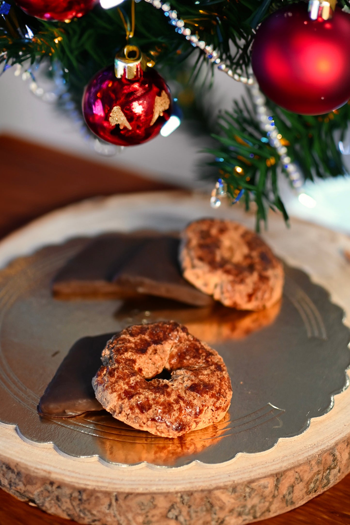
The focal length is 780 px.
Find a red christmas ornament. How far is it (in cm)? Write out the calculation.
Location: (126, 101)
Edge pixels: (114, 143), (139, 50)
Size in the image = √((139 − 114)² + (143 − 50)²) = 96 px
Real size ≈ 5.9 cm
Depth = focal length × real size / size in the image = 780 × 5.9 / 96 = 47.9 cm
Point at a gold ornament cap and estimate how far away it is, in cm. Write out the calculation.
Location: (129, 62)
Edge pixels: (118, 77), (139, 49)
Size in the image = √((139 − 118)² + (77 − 49)²) = 35 px
Real size ≈ 2.1 cm
Depth = focal length × real size / size in the image = 780 × 2.1 / 35 = 46.8 cm
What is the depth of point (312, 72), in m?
0.429
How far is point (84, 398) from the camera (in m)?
0.498
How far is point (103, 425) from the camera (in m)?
0.495
